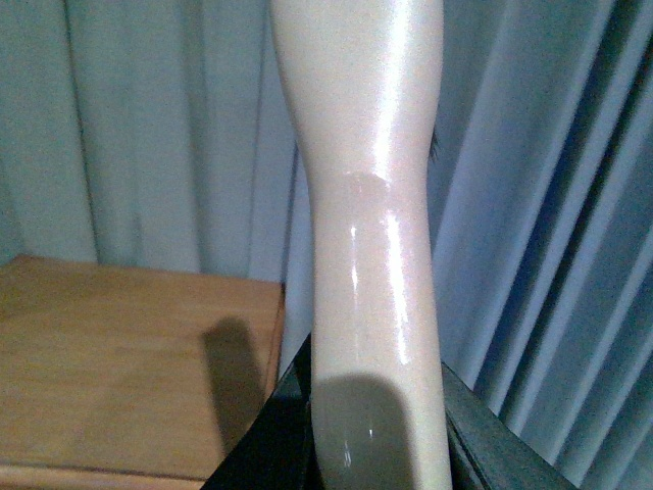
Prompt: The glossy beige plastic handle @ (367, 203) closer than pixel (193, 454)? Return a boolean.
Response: True

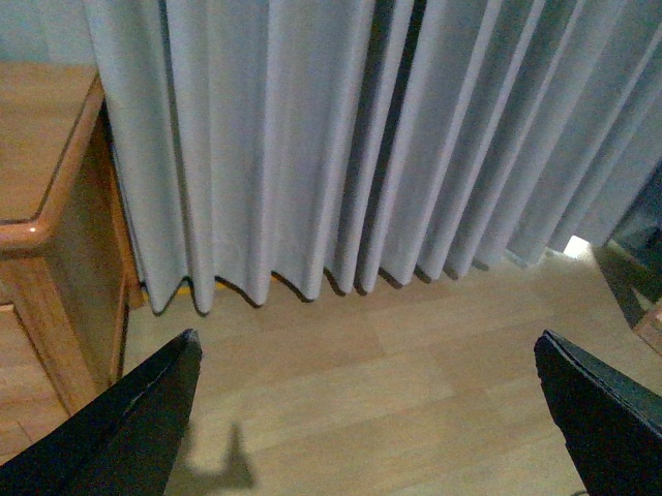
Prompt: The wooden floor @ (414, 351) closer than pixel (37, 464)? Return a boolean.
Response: False

